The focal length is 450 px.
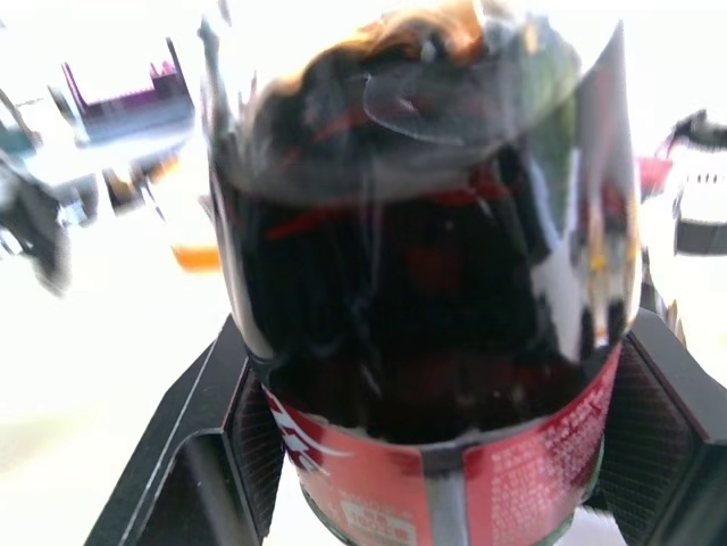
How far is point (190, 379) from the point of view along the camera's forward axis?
2.54 inches

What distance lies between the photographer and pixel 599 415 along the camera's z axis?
61mm

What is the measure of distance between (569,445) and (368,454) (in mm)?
26

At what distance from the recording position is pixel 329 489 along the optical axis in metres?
0.063

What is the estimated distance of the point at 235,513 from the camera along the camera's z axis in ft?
0.204

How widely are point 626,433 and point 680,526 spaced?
0.012 meters

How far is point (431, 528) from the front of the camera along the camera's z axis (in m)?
0.058

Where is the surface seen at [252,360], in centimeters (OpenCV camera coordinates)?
(-1.5, 1.2, 6.2)

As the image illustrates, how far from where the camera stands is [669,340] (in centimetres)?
6.7

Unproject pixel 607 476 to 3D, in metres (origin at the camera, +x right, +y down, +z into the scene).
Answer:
(0.038, 0.031, 0.069)

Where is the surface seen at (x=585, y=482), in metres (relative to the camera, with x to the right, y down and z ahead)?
(0.033, 0.031, 0.066)

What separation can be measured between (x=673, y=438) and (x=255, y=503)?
5.7 centimetres

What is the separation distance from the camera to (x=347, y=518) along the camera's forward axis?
64mm

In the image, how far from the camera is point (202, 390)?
0.206 feet

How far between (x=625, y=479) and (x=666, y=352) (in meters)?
0.020

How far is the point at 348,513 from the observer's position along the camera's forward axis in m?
0.063

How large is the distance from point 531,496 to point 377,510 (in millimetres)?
20
